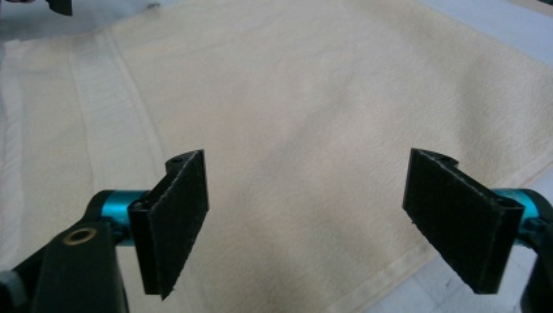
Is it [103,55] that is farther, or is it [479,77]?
[103,55]

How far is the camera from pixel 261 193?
0.562 ft

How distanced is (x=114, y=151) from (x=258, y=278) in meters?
0.137

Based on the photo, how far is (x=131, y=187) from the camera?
0.588 feet

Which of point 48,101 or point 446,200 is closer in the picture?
point 446,200

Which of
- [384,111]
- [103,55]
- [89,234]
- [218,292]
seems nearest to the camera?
[89,234]

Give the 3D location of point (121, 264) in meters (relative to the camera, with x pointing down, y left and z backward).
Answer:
(0.057, 0.081, -0.148)

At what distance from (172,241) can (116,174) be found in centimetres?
13.6

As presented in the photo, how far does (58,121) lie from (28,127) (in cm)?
2.2

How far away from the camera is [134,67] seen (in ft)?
0.868

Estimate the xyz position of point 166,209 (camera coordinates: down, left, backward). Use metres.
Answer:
(0.014, 0.029, -0.074)

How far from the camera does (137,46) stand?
288mm

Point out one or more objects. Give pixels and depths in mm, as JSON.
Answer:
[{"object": "towel", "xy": [313, 85], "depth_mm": 232}]

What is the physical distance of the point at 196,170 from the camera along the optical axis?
0.311ft

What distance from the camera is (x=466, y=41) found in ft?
0.859

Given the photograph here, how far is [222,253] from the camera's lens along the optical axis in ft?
0.491

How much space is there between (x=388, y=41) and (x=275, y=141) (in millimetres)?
162

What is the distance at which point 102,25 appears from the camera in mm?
321
